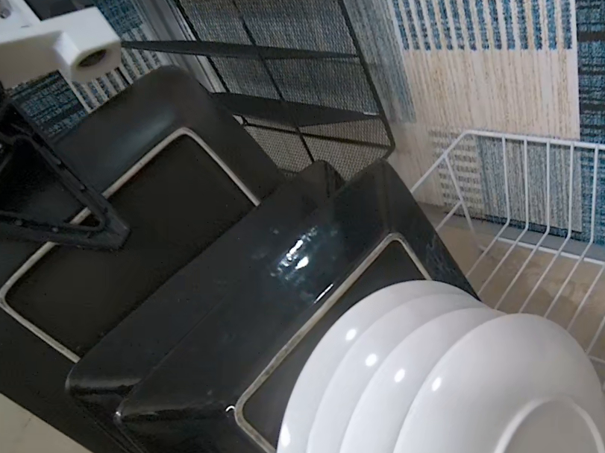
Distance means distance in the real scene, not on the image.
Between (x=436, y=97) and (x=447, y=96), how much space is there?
18 mm

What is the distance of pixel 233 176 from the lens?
14.12 inches

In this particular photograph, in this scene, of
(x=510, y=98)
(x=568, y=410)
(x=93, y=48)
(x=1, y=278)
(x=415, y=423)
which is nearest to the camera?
(x=415, y=423)

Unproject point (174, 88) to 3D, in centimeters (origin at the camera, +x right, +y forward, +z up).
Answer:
(-7.1, 35.8, 7.6)

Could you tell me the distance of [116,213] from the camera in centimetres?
32.7

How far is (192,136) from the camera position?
34.9cm

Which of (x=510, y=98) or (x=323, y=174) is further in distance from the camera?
(x=510, y=98)

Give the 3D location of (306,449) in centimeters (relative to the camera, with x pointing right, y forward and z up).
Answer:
(0.3, 25.4, -10.6)

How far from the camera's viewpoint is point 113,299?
33.0 centimetres

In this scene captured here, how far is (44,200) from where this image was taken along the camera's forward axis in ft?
1.053

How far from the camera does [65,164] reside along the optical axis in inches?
12.54

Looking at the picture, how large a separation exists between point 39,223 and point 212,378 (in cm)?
11.9

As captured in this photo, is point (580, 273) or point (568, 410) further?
point (580, 273)

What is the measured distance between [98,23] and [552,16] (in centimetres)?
35.5

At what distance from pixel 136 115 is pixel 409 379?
0.218 meters

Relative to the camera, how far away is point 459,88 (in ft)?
1.848

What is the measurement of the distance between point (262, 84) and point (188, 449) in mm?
616

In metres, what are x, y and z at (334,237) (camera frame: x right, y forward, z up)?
(0.022, 0.313, -0.007)

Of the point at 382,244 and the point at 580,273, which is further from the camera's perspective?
the point at 580,273

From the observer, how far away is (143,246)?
1.108 ft

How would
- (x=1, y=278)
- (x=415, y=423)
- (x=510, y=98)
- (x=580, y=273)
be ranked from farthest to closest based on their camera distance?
1. (x=510, y=98)
2. (x=580, y=273)
3. (x=1, y=278)
4. (x=415, y=423)

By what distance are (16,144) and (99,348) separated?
10.4 cm

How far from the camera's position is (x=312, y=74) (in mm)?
708
